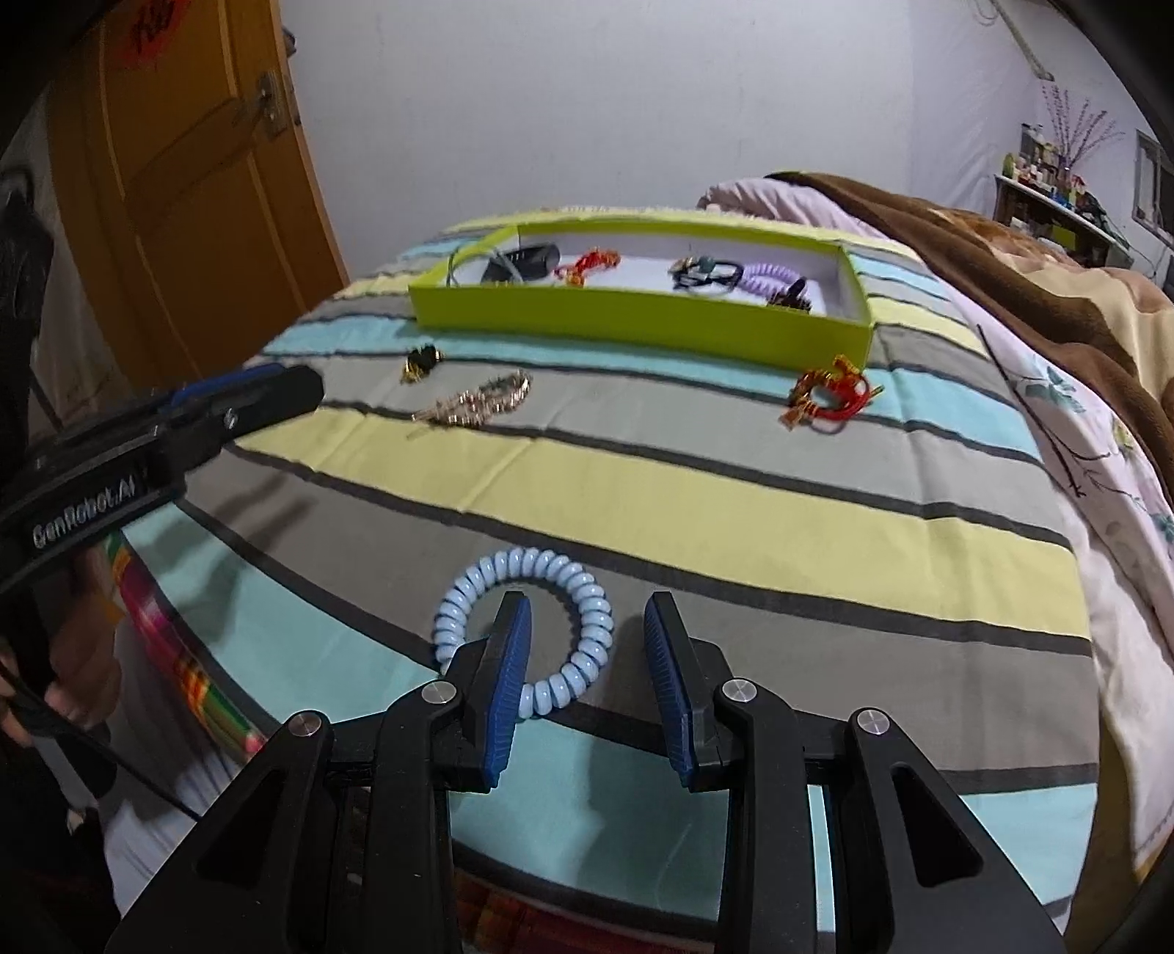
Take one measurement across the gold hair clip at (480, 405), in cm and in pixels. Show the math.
Actual span: about 5.1 cm
Edge pixels: (434, 424), (530, 385)
Span in pixels = sqrt((530 - 434)^2 + (424 - 385)^2) = 104 px
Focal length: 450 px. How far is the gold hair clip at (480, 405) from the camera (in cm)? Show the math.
Depth = focal length * actual span / span in pixels = 450 * 5.1 / 104 = 22.1 cm
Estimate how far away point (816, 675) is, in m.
0.108
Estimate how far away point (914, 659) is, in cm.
10.3
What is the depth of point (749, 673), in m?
0.113
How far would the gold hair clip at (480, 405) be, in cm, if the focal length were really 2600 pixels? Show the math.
Depth = focal length * actual span / span in pixels = 2600 * 5.1 / 104 = 127.5 cm
